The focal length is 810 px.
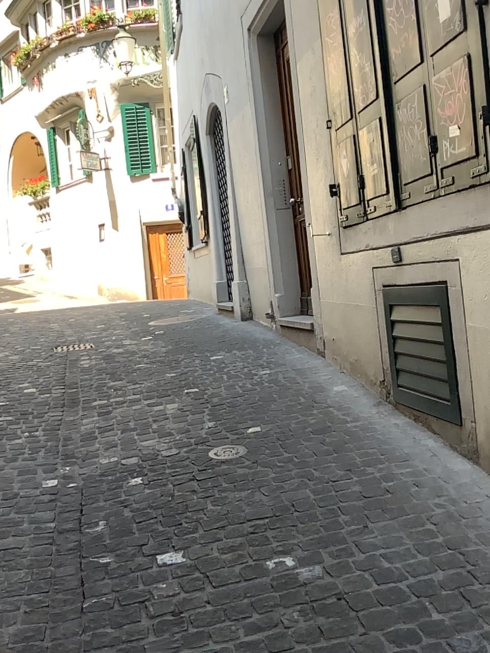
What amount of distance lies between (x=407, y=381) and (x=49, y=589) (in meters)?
2.12

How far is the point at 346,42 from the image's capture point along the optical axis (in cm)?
434

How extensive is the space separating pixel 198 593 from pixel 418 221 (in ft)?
6.52

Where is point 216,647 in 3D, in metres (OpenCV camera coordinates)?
(-0.08, 0.91, 2.37)

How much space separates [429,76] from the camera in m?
3.39

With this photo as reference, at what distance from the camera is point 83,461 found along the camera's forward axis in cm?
410

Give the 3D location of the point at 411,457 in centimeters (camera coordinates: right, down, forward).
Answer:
(74, 58, 366)

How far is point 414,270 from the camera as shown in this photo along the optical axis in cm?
390

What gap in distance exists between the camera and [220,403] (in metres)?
4.91

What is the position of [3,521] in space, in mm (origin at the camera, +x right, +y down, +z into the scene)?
(-995, 803, 3403)

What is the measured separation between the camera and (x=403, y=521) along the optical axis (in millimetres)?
3025

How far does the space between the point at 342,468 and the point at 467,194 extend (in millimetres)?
1304

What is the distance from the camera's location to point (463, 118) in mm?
3112

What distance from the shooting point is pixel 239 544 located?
9.83ft

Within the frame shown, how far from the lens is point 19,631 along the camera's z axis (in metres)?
2.56
